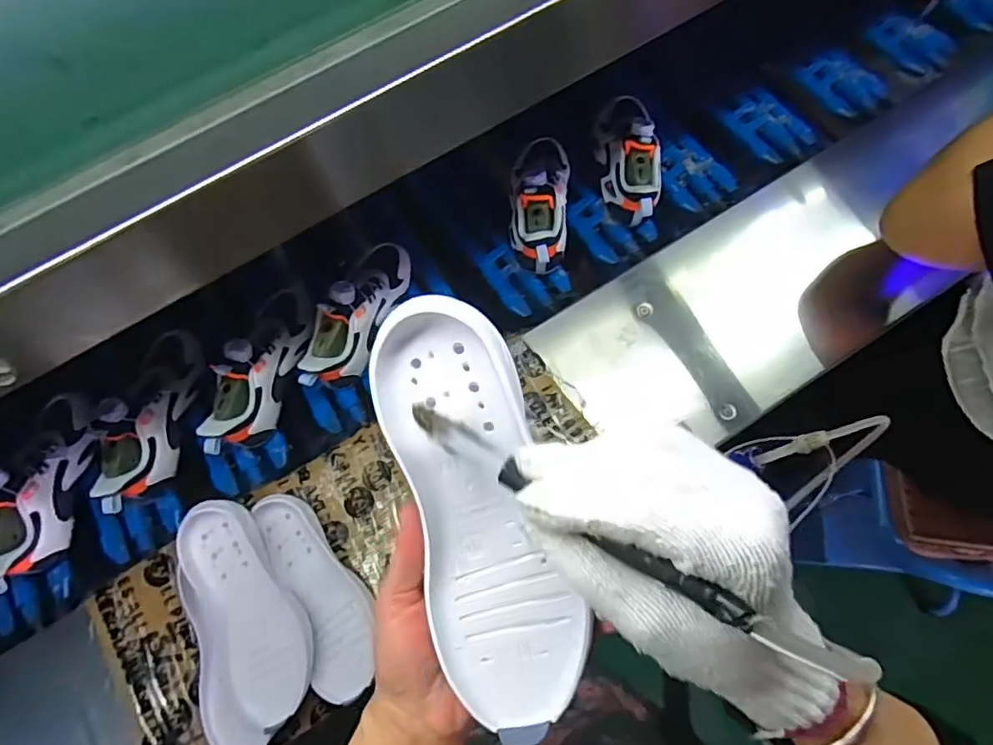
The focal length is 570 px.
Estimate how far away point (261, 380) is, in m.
0.64
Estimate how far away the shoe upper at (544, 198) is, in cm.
74.7
